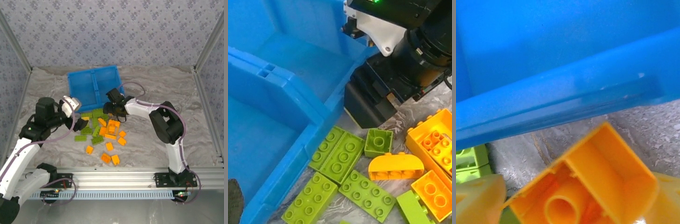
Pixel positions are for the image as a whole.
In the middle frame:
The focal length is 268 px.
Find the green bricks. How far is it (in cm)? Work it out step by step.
Pixel: (368, 196)
Opposite edges: (345, 179), (389, 212)
Size in the image = √((389 - 345)² + (212 - 179)²) = 55 px
Actual size ≈ 6.4 cm
Depth = focal length · actual size / size in the image = 268 · 6.4 / 55 = 31.2 cm
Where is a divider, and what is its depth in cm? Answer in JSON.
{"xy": [246, 70], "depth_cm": 30.4}
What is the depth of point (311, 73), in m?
0.44
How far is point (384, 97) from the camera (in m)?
0.29
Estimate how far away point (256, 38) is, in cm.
47.4
